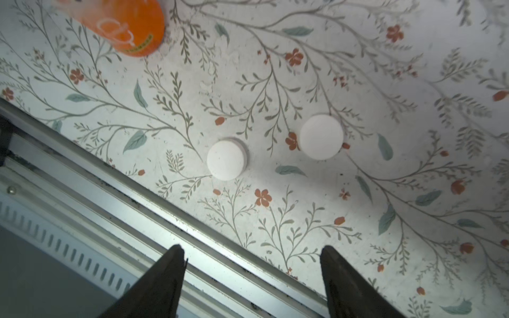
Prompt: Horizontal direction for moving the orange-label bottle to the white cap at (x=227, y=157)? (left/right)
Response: Right.

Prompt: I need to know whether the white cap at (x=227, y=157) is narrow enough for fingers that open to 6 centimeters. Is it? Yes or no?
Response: Yes.

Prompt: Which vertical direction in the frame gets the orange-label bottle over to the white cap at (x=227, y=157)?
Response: Down.

